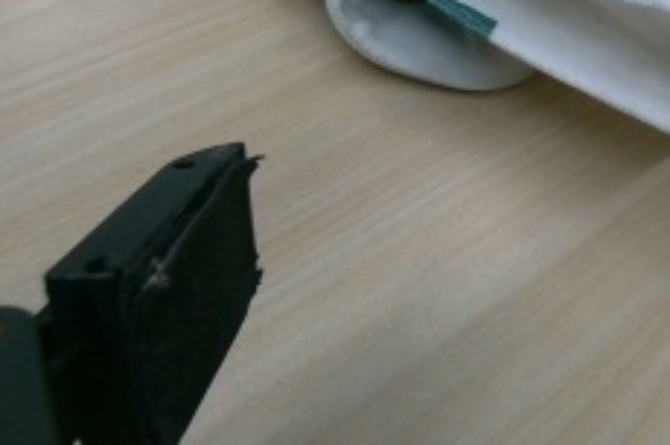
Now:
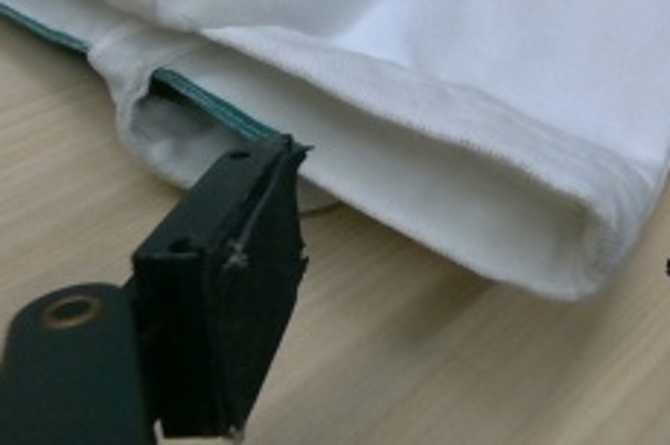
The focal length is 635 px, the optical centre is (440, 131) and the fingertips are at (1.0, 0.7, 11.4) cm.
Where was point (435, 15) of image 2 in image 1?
out of view
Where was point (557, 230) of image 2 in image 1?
out of view
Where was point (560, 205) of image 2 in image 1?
out of view
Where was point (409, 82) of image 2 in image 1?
out of view
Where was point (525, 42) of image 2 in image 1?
out of view
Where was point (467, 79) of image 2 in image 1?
out of view
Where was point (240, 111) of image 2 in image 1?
out of view
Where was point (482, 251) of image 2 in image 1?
[664, 112]
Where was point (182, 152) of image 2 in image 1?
[376, 34]
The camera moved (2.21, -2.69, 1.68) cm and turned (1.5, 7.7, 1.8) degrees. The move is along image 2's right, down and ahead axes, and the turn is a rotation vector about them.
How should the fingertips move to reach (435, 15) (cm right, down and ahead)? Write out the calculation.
Match in image 1: out of view, so can't triangulate
Depth by eye ≈ 19.1 cm
Right of the camera = (x - centre x) * depth / focal length = (435 - 440) * 19.1 / 635 = -0.2 cm
Down from the camera = (y - centre y) * depth / focal length = (15 - 131) * 19.1 / 635 = -3.5 cm
Offset = (right, down, depth) - fingertips = (-0.2, -3.5, 19.1) - (1.0, 0.7, 11.4) = (-1.2, -4.2, 7.7) cm
Would closing now pinch that exact spot? no
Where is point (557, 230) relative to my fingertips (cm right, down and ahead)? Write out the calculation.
Match in image 1: out of view, so can't triangulate
Depth by eye ≈ 13.5 cm
Right of the camera = (x - centre x) * depth / focal length = (557 - 440) * 13.5 / 635 = 2.5 cm
Down from the camera = (y - centre y) * depth / focal length = (230 - 131) * 13.5 / 635 = 2.1 cm
Offset = (right, down, depth) - fingertips = (2.5, 2.1, 13.5) - (1.0, 0.7, 11.4) = (1.5, 1.4, 2.1) cm
Would closing now pinch that exact spot? no
